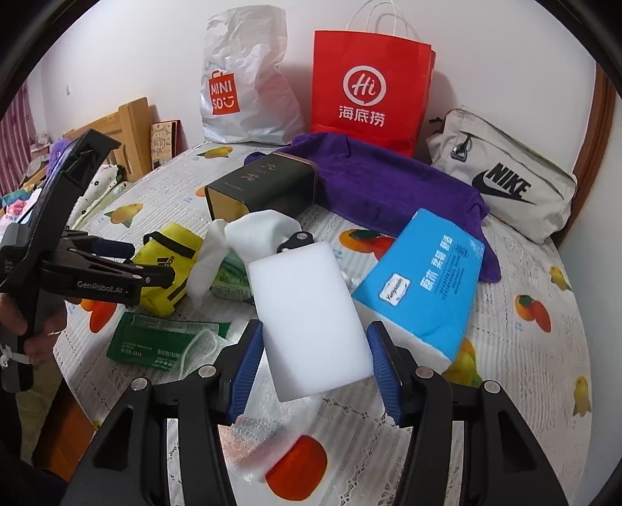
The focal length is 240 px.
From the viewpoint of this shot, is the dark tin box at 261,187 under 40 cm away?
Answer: Yes.
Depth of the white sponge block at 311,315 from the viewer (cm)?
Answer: 11.6 cm.
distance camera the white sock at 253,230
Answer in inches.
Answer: 8.4 in.
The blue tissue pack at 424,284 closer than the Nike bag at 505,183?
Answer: Yes.
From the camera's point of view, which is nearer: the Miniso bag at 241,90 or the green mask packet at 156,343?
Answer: The green mask packet.
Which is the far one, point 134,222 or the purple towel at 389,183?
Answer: The purple towel at 389,183.
